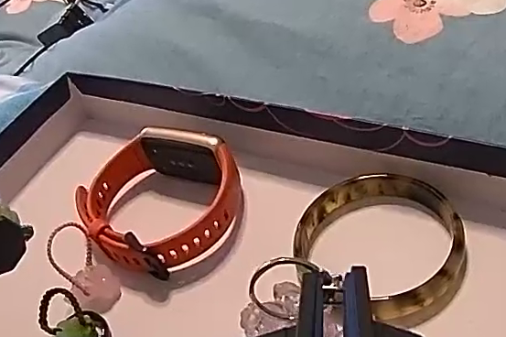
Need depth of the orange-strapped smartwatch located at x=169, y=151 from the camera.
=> around 23 centimetres
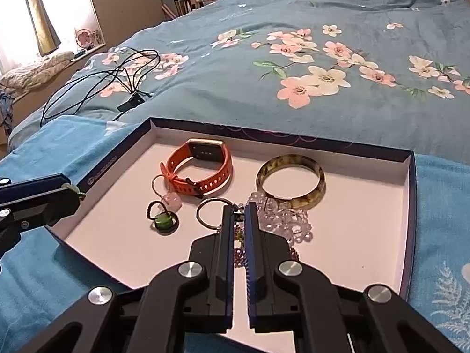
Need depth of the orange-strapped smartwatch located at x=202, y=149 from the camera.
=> around 30 centimetres
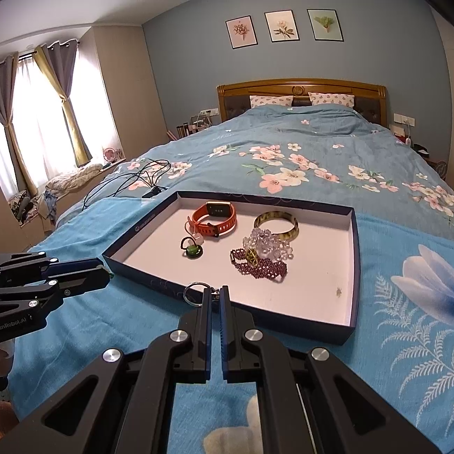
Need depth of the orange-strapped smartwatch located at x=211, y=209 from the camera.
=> around 34 centimetres
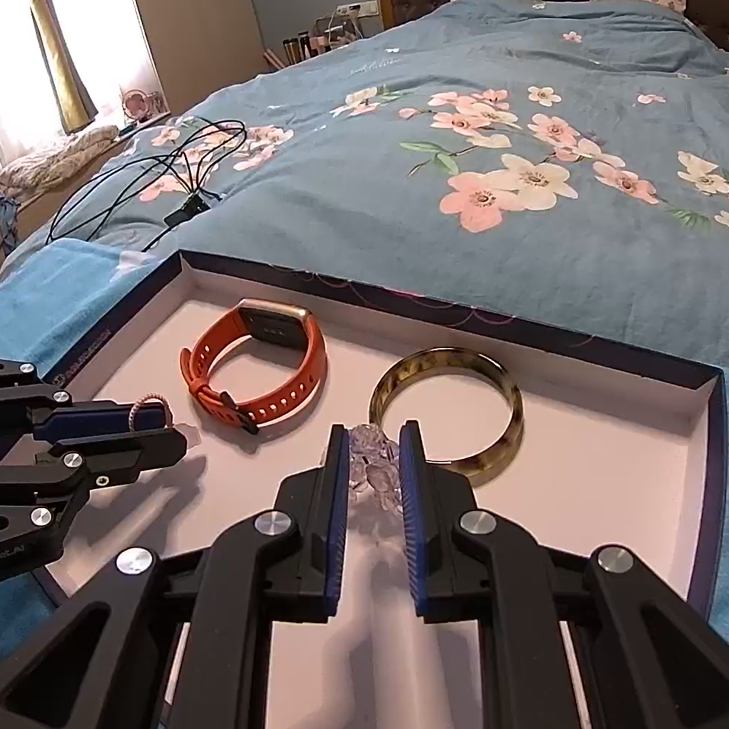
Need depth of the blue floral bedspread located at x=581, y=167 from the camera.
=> around 45 centimetres
